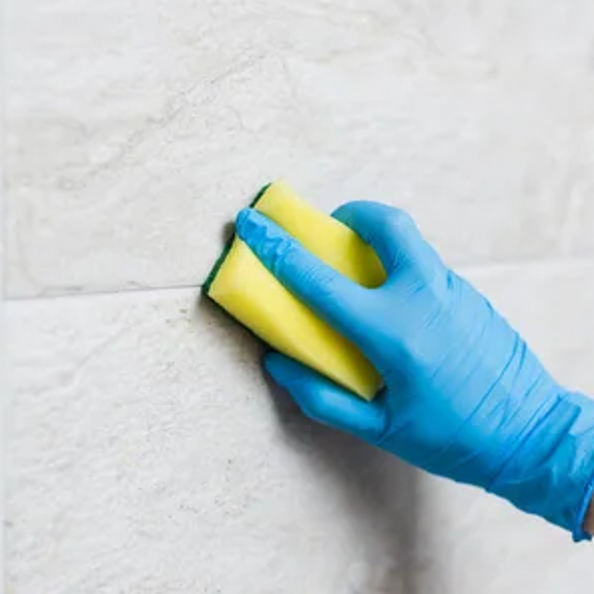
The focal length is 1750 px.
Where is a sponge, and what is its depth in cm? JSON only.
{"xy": [285, 308], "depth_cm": 76.0}
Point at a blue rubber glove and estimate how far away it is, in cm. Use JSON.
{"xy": [442, 372], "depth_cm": 78.2}
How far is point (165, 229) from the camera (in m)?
0.740
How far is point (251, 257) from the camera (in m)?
0.755
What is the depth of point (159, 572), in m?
0.751
